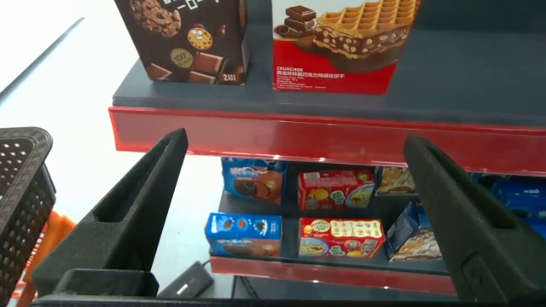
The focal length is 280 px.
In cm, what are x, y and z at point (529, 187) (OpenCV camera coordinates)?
(46.3, 5.2, 50.3)

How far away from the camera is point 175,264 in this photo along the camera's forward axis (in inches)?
43.34

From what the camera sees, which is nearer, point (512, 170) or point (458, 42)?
point (512, 170)

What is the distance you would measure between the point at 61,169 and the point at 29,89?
79.1 centimetres

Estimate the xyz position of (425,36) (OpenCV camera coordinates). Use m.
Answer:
(0.164, -0.133, 0.301)

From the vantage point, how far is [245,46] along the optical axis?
0.812ft

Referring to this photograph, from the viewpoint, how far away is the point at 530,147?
22.3 cm

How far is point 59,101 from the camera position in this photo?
172.2cm

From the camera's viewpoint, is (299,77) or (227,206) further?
(227,206)

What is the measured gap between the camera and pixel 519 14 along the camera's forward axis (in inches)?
11.94

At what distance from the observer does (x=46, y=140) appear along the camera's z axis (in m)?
0.304

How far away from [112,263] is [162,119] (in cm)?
19.6

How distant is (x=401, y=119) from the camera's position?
23.3 centimetres

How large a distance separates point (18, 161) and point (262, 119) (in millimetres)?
302

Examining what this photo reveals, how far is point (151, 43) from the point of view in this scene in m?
0.232

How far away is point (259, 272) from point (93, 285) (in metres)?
0.570

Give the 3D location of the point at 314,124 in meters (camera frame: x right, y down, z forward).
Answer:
(0.034, -0.029, 0.234)

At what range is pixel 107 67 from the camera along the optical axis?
1.907m

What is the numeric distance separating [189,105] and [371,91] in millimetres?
158

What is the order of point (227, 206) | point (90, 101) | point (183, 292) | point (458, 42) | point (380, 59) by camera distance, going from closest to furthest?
point (380, 59), point (458, 42), point (227, 206), point (183, 292), point (90, 101)

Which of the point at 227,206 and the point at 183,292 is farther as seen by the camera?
the point at 183,292

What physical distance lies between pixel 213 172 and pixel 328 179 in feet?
2.897

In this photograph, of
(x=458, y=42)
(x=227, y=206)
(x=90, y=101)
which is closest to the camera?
(x=458, y=42)
